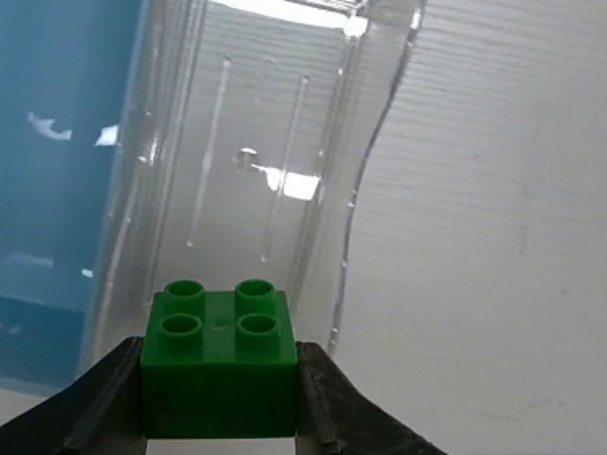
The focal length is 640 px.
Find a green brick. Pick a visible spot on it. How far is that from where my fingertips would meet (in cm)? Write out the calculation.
Where the fingertips would meet: pixel (222, 355), depth ≈ 14.9 cm
Green brick: pixel (219, 354), depth ≈ 12.7 cm
Ahead = object depth - fingertip depth = 12.7 - 14.9 = -2.2 cm
Right of the fingertips ≈ 0.0 cm
Down from the fingertips ≈ -0.3 cm
Straight-line distance = √(ahead² + right² + down²) = √((-2.2)² + 0.0² + (-0.3)²) = 2.2 cm
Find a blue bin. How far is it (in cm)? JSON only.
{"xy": [20, 7], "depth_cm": 24.6}
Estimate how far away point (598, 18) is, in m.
0.258
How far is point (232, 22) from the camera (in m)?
0.252
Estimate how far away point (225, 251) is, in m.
0.274
